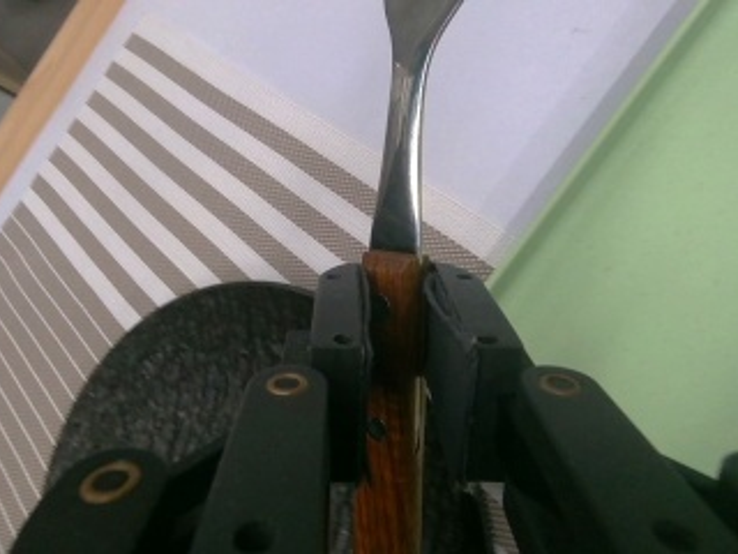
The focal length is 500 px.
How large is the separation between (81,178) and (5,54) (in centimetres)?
172.9

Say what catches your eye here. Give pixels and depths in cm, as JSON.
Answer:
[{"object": "fork", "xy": [404, 139], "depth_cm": 10.3}]

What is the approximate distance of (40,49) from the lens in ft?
4.93

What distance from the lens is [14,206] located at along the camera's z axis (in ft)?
1.07

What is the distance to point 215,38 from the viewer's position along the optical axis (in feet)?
0.94

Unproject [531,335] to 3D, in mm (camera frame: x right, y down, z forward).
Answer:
(59, 21, 184)

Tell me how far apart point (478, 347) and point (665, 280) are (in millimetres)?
129

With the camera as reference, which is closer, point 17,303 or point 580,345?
point 580,345

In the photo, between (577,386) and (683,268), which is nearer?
(577,386)

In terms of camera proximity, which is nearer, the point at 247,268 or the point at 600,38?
the point at 600,38

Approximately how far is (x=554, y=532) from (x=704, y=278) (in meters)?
0.14

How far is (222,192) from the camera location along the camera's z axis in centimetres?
25.8

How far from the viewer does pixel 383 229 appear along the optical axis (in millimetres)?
106

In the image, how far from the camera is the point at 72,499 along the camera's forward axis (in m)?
0.05

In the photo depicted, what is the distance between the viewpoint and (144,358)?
0.23 m

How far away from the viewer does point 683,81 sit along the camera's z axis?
18.3 cm

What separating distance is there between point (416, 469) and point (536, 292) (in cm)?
10.7

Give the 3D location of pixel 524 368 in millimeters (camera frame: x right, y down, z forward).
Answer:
(23, 14, 76)
